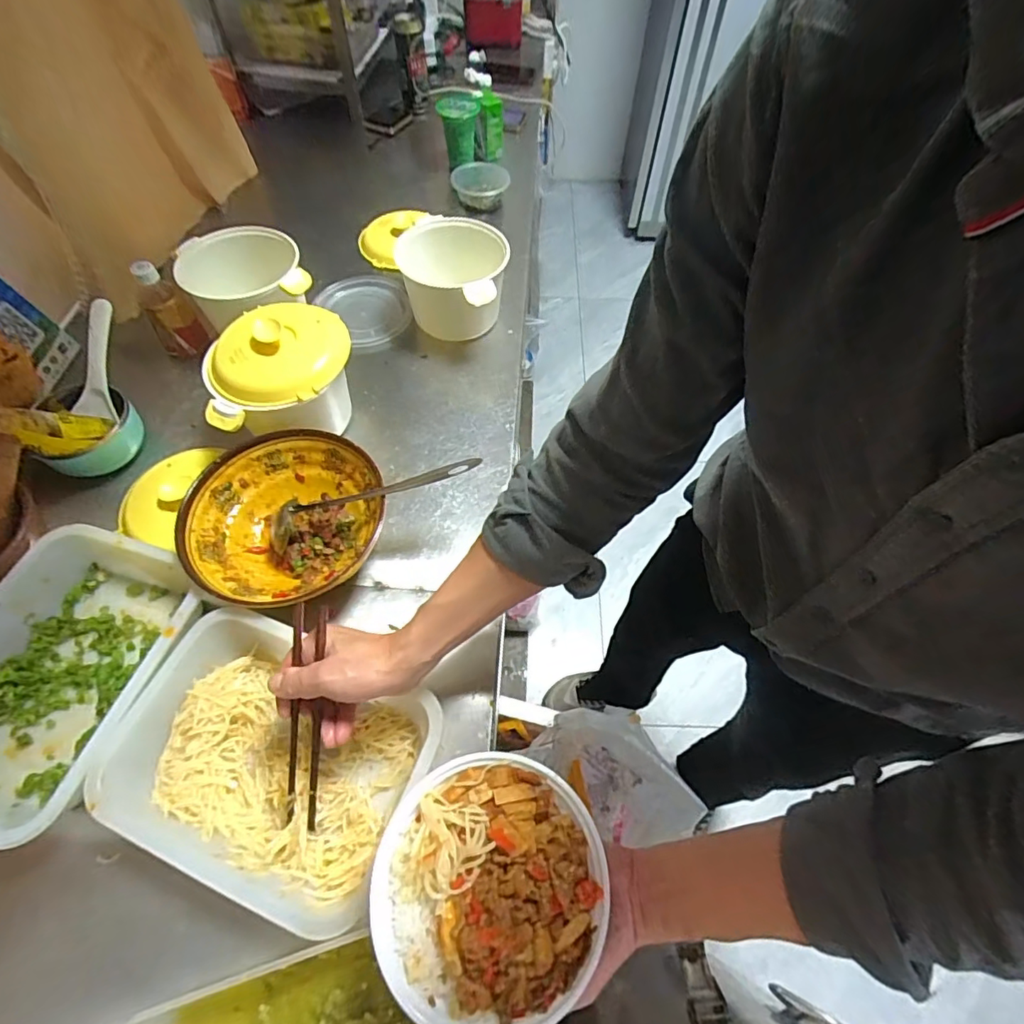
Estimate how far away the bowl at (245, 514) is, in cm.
62.6
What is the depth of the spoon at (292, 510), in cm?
59.7
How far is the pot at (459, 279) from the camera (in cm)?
82.3
